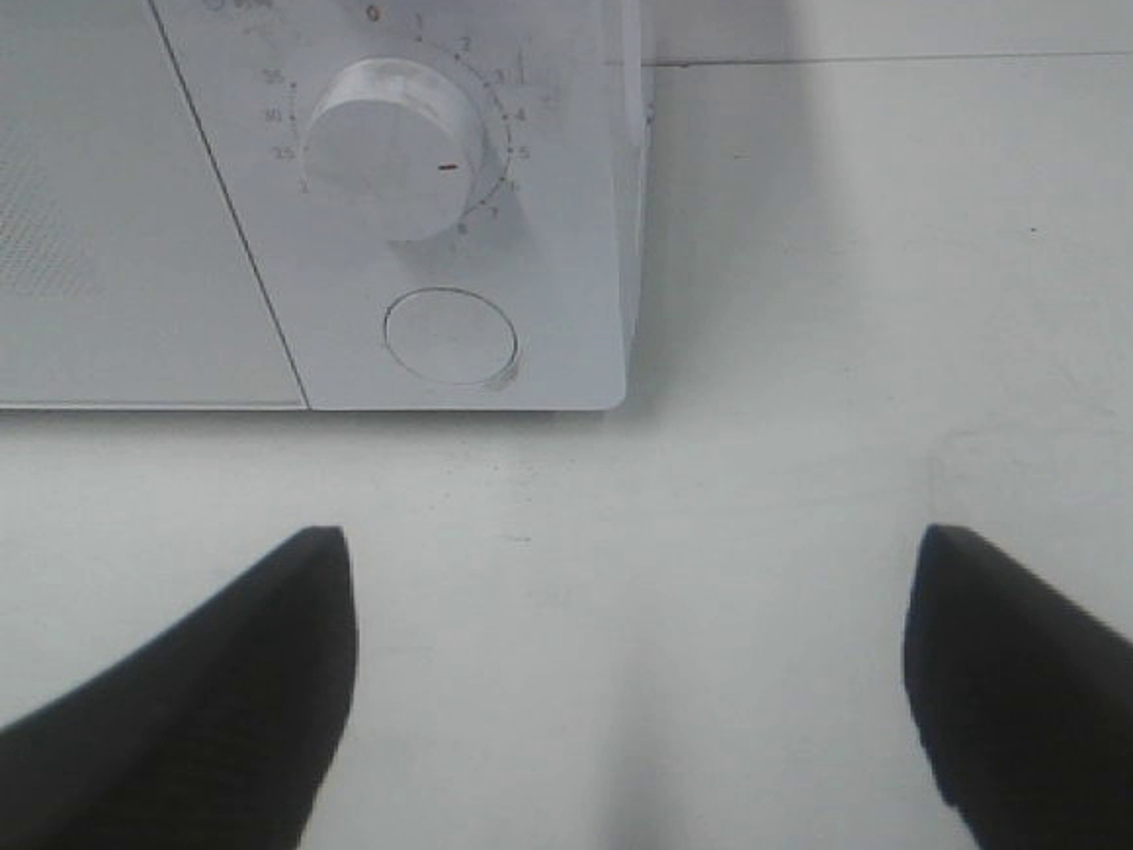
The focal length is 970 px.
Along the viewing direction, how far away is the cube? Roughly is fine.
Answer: I can't tell, because I don't see any cube.
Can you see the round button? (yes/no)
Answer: Yes
